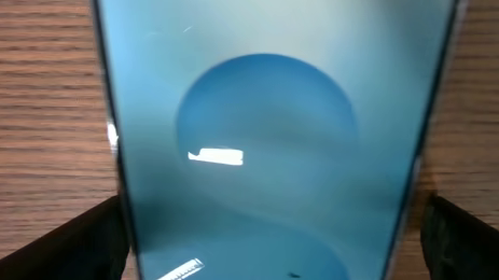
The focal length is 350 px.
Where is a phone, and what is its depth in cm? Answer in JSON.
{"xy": [278, 11], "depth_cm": 7.0}
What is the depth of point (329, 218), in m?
0.09
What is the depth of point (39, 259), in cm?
6.1
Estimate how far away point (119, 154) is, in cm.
8.5
